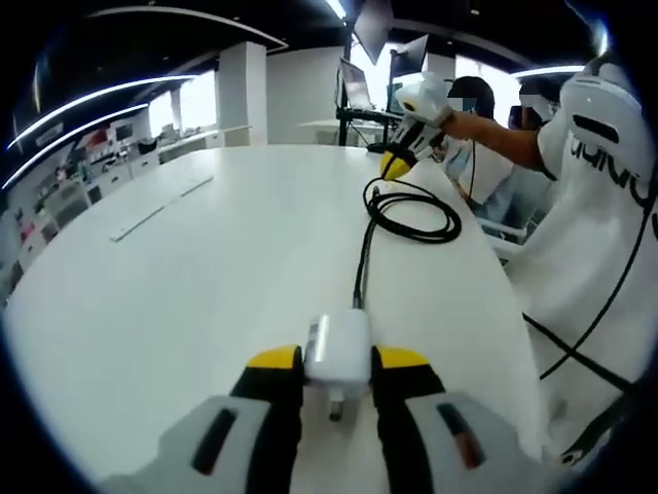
What's the distance to point (223, 112) from the camera position? Answer in cm. Roughly is fine. Return JSON. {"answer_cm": 359}
point (171, 120) vs the white table at pixel (226, 268), which is further away
Return JSON. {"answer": "point (171, 120)"}
At which pixel can you see the loose coil, and how far away, in cm? Return JSON. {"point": [413, 215], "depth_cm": 31}
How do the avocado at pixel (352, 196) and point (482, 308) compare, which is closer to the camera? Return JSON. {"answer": null}
Less than 4.4 cm between the lens and the white charger adapter? Return JSON. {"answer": false}
Give the depth of point (373, 70) relative to the camera. Answer in cm. Roughly is fine. Return JSON. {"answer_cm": 345}
